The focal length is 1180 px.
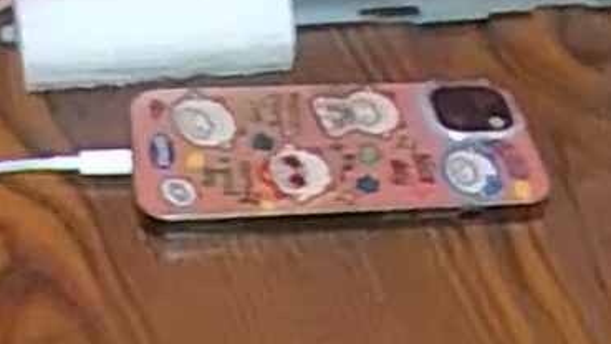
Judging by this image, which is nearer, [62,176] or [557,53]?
[62,176]

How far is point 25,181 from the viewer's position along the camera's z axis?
40.4 centimetres

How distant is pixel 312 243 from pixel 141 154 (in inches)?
2.64

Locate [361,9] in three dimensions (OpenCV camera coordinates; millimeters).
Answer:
(23, -66, 477)

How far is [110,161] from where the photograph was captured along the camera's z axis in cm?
40.4

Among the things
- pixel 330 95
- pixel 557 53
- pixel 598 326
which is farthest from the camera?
pixel 557 53

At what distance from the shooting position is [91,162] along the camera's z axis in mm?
406

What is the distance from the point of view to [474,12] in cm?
48.6

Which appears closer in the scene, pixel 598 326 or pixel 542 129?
pixel 598 326

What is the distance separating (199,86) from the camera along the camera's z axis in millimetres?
425

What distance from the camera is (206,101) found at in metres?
0.418

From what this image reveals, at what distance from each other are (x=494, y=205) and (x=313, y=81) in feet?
0.270

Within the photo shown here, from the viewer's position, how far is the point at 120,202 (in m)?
0.399

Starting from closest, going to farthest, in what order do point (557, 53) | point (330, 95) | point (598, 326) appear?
point (598, 326)
point (330, 95)
point (557, 53)

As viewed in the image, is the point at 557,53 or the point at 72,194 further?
the point at 557,53

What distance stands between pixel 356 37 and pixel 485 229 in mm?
116

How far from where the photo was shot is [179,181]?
39.6 cm

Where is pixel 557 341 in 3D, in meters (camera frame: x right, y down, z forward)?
(0.077, 0.052, 0.362)

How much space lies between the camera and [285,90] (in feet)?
1.390

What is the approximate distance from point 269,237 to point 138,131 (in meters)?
0.062

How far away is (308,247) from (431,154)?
0.056 m

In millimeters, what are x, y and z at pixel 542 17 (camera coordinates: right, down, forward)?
(99, -65, 489)

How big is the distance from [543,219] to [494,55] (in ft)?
0.328
